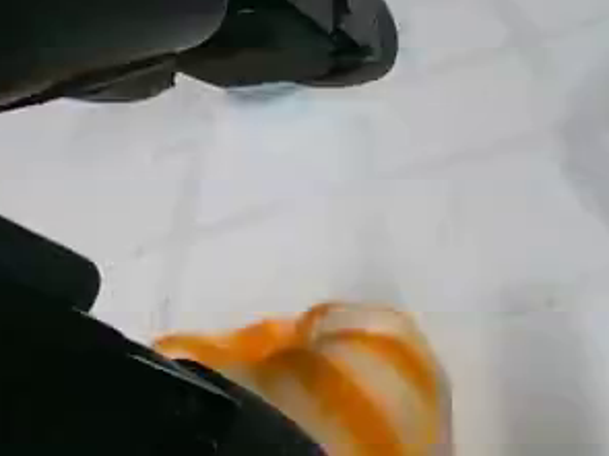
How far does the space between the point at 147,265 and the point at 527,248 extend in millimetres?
170

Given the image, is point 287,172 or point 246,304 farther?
point 287,172

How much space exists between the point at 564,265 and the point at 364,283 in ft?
0.236

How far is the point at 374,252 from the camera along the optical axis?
326 mm

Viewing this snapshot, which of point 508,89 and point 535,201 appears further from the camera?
point 508,89

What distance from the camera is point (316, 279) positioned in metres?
0.324

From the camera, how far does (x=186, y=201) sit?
0.410 meters

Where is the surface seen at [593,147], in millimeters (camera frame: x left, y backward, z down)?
(-114, -332, -32)

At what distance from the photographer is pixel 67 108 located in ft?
1.862

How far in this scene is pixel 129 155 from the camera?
473 mm

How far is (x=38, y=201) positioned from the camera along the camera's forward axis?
0.464 m

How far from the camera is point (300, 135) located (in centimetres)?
42.3

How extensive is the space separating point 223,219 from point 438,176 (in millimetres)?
101

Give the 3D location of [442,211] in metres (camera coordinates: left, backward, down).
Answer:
(-0.055, -0.333, -0.006)

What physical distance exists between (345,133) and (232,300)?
12.0cm

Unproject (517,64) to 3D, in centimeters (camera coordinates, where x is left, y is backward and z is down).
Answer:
(-10.2, -40.5, -7.9)

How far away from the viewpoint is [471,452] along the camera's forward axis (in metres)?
0.237

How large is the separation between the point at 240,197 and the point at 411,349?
17.7cm

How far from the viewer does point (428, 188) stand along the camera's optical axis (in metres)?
0.348
